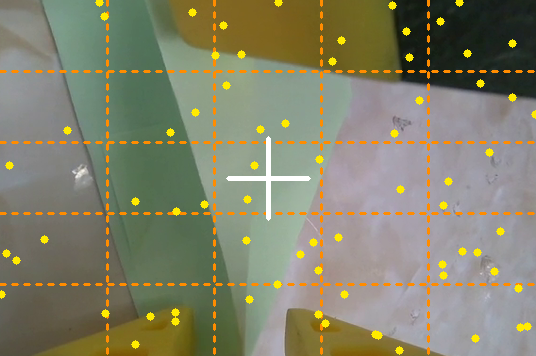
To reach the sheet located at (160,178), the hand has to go left.
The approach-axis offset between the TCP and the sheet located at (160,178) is 2.0 cm.
